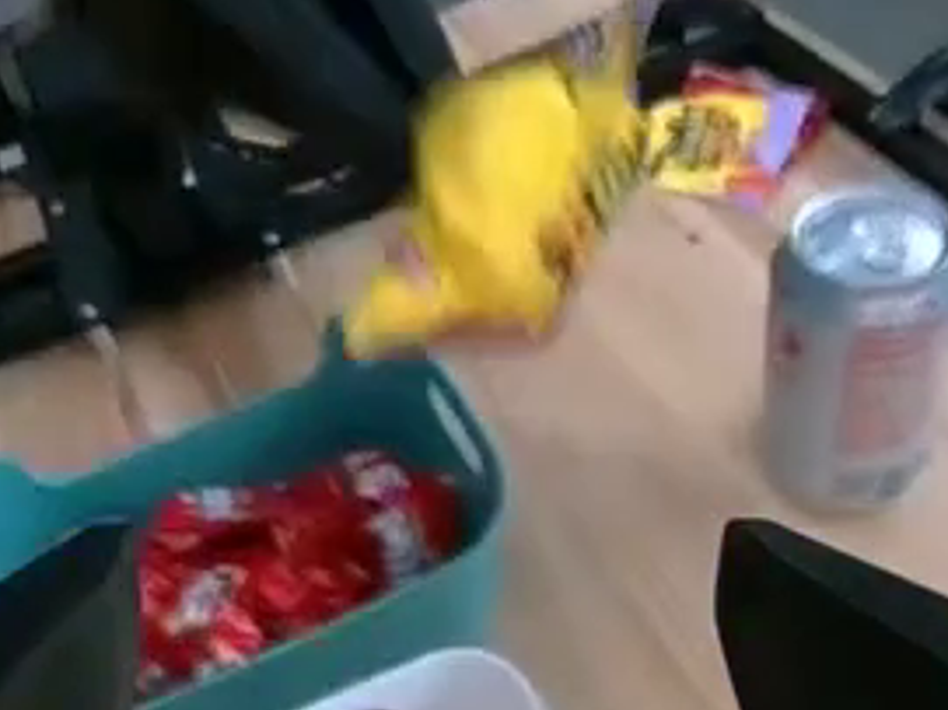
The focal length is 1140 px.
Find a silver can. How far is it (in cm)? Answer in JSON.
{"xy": [858, 344], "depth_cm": 38.8}
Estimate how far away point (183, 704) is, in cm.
37.1
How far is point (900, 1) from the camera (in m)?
2.104
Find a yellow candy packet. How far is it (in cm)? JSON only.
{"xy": [508, 187], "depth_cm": 18.4}
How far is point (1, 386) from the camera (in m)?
0.622
